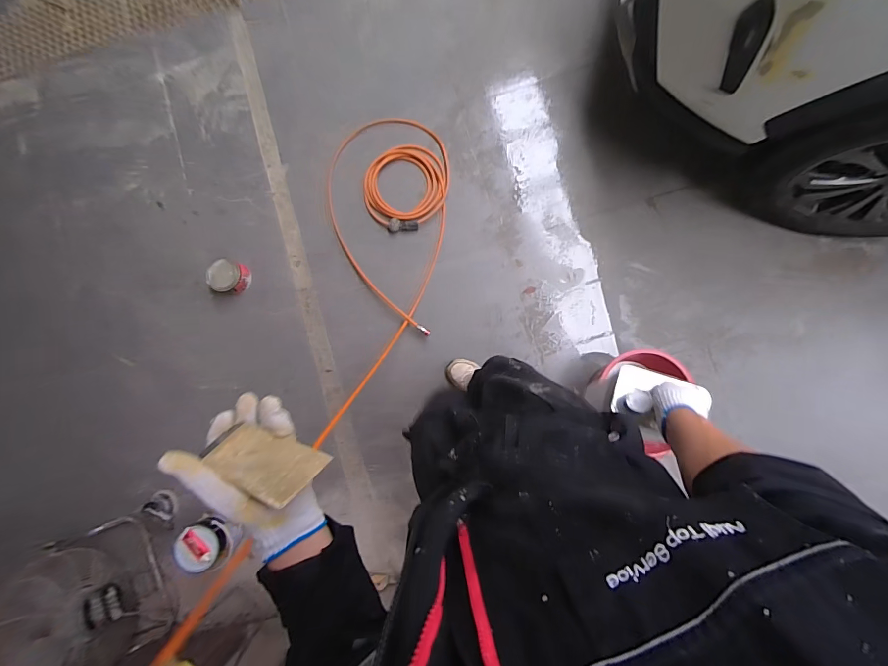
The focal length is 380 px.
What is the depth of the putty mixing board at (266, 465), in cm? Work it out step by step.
Edge pixels: (215, 439), (307, 486)
Physical size ≈ 11.3 cm
Size in pixels = √((307 − 215)² + (486 − 439)²) = 103 px
Depth = focal length × physical size ÷ size in pixels = 380 × 11.3 ÷ 103 = 41.7 cm
